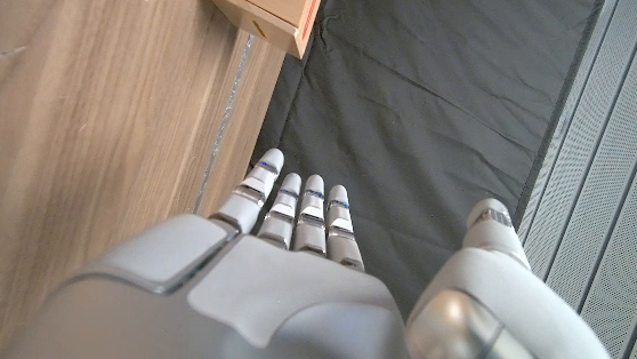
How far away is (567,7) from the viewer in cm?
71.5

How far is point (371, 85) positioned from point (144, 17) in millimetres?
570

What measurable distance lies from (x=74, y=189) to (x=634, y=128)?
185.0cm

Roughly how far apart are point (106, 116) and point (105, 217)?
8.0 centimetres

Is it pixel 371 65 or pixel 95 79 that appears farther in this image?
pixel 371 65

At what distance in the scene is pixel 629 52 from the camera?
1160 mm

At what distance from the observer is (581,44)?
0.72 metres

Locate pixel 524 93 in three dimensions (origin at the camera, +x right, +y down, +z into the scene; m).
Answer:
(0.616, -0.237, 0.714)

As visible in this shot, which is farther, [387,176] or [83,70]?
[387,176]

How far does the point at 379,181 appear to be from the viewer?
69.2 centimetres

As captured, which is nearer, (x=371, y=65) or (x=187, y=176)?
(x=187, y=176)

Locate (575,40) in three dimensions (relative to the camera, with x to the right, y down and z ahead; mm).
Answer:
(783, -389, 720)

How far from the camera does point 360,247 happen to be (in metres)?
0.69

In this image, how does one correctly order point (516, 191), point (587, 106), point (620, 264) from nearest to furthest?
point (516, 191) → point (620, 264) → point (587, 106)

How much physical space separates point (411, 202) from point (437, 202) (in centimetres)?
8.1

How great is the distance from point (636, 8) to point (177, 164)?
2.12 m

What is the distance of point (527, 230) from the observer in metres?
1.23

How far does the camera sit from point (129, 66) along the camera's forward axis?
19.4 cm

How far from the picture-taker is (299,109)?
0.67m

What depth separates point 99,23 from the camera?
163 millimetres

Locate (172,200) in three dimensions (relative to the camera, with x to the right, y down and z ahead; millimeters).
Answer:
(-174, 24, 323)

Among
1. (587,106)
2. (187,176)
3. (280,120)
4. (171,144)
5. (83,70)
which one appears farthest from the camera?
(587,106)

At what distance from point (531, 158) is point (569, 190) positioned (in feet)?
2.53
